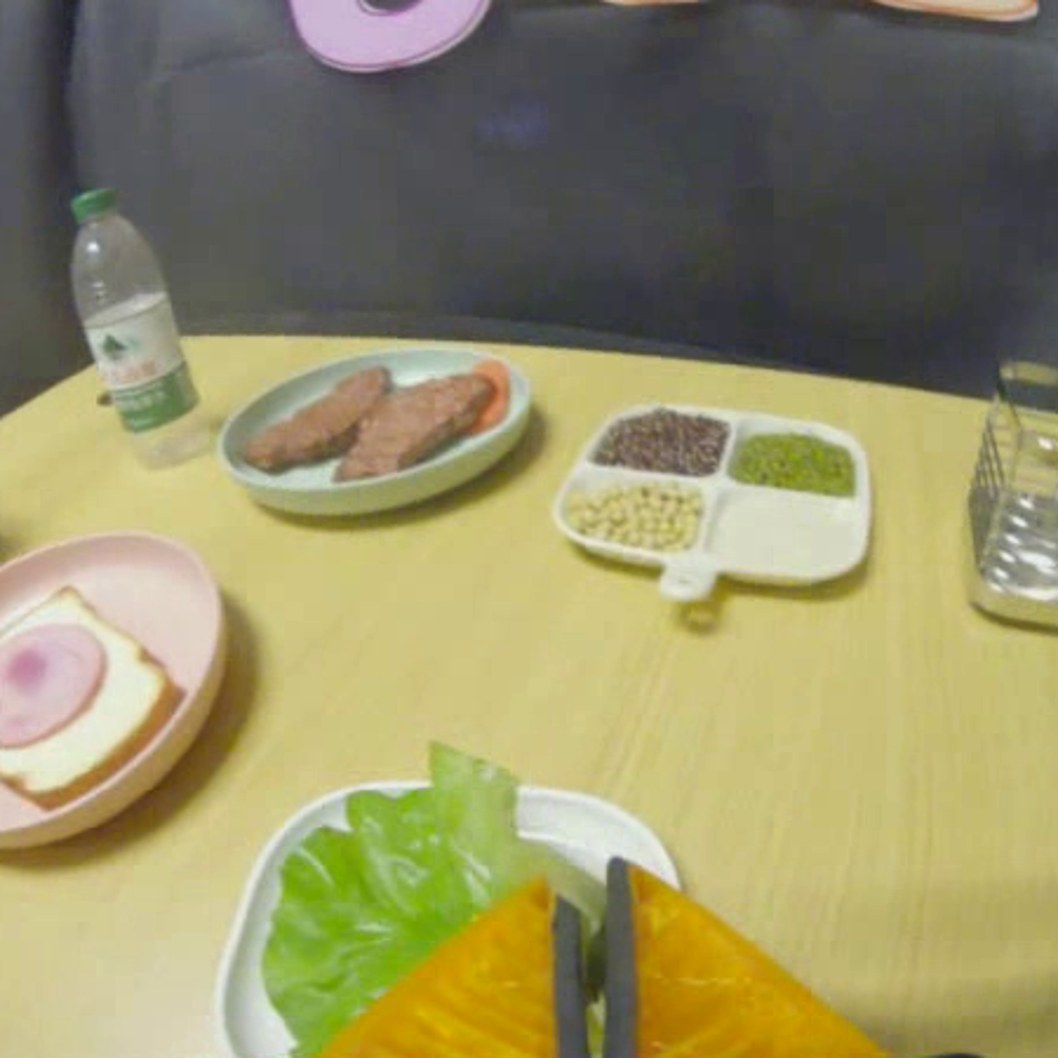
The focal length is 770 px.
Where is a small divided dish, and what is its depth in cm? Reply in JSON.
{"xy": [779, 537], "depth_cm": 37.2}
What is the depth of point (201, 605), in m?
0.337
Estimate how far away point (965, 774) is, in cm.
26.4
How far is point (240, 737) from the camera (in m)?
0.301
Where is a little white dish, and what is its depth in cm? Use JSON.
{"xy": [570, 824], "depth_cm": 25.2}
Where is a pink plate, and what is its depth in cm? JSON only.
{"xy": [142, 577], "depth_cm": 36.5}
